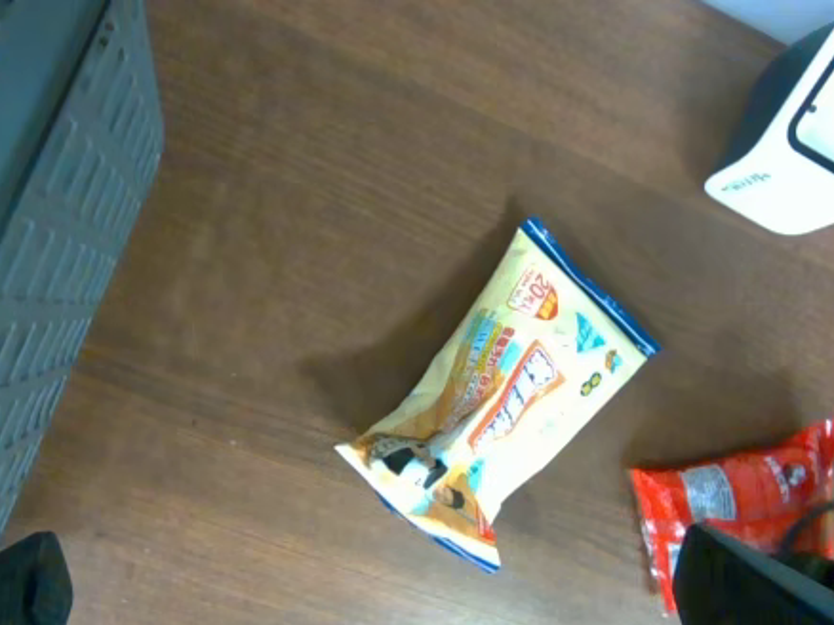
Moving forward 130 millimeters along where it's aimed, does the hand stay short of the yellow snack packet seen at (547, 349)?
a) Yes
b) No
Answer: a
Give me the side offset to the yellow snack packet, measured from the fingertips.
a) left by 113 millimeters
b) right by 113 millimeters
Answer: b
